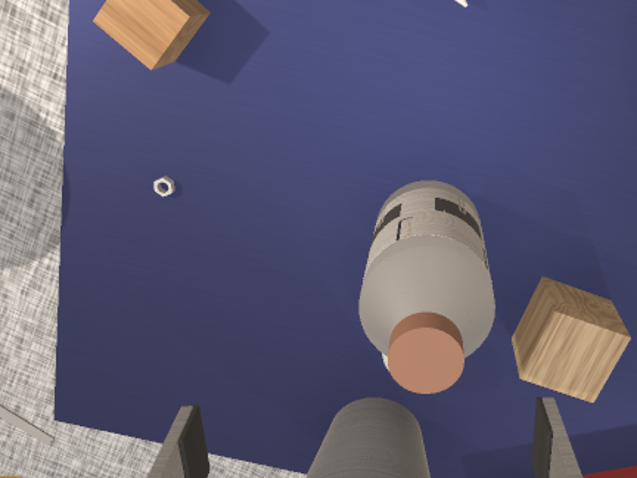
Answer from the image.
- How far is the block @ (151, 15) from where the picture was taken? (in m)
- Close to 0.342 m.
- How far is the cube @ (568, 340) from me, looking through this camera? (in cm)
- Roughly 35.5 cm.
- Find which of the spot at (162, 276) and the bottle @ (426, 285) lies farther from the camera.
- Looks like the spot at (162, 276).
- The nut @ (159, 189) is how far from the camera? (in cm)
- That's 40.6 cm.
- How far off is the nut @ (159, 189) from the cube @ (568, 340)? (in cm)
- 24.4 cm
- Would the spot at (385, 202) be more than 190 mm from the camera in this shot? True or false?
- true
